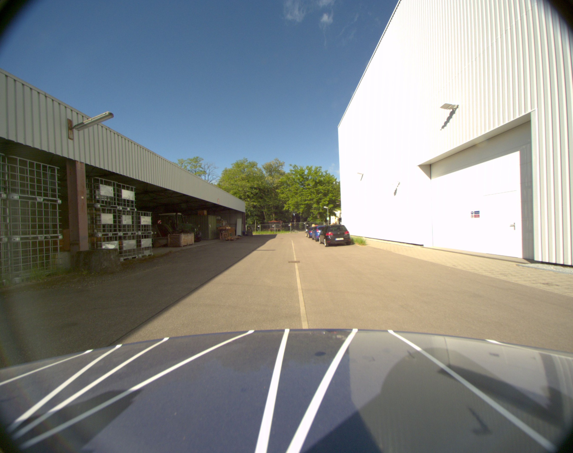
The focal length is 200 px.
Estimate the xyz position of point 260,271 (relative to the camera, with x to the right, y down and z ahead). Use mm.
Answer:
(-1033, 1597, 7577)

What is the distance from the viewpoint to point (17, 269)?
20.6 ft

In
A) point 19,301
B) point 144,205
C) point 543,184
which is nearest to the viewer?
point 19,301

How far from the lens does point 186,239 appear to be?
15.7m

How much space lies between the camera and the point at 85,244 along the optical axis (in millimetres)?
7217

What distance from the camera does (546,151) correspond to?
535 centimetres

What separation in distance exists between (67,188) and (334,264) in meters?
10.2

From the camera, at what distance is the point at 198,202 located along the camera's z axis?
26.0m

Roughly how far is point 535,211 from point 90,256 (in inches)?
536

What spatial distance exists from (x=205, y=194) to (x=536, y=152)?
60.9 feet

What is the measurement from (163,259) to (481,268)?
13.3 metres

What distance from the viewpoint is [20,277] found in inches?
215

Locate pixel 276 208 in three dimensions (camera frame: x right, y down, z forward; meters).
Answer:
(-3.05, -5.59, 57.03)

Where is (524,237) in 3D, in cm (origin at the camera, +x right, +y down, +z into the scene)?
(766, 29, 650)

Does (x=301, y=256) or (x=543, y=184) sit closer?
(x=543, y=184)

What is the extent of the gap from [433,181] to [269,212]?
49092 mm

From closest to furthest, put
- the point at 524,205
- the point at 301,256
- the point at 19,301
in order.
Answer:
the point at 19,301, the point at 524,205, the point at 301,256

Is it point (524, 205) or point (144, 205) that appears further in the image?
point (144, 205)

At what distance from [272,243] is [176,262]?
10308mm

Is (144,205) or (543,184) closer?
(543,184)

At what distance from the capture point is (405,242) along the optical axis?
478 inches

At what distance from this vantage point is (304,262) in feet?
31.0

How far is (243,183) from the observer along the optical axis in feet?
130
